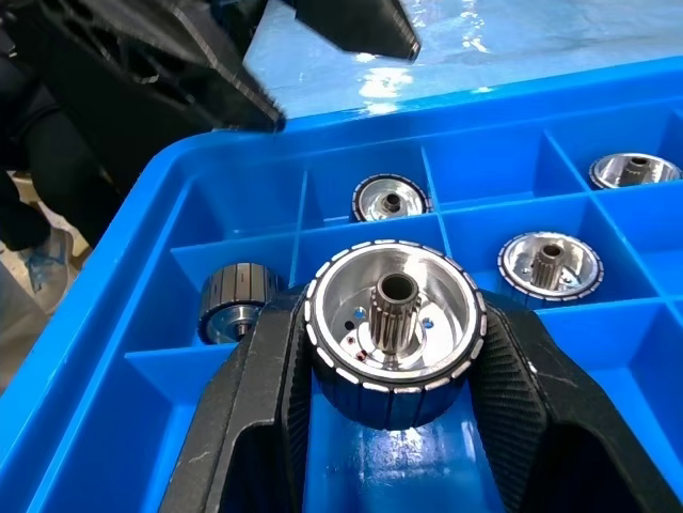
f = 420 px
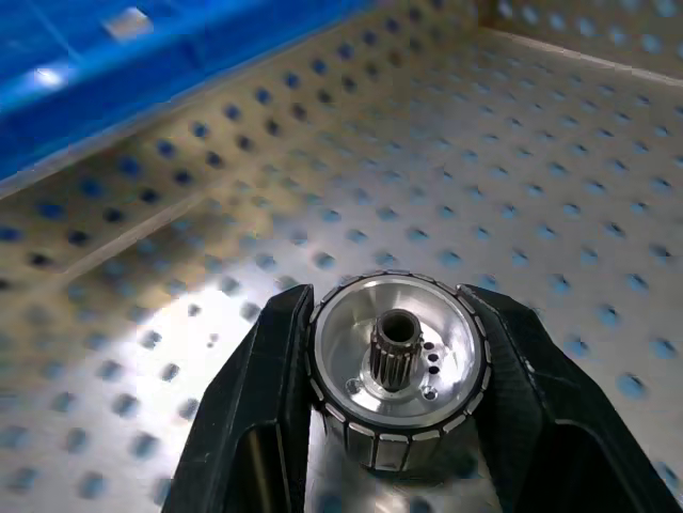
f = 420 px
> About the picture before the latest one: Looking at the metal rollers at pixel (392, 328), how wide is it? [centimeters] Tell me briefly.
That'd be about 3.2 centimetres.
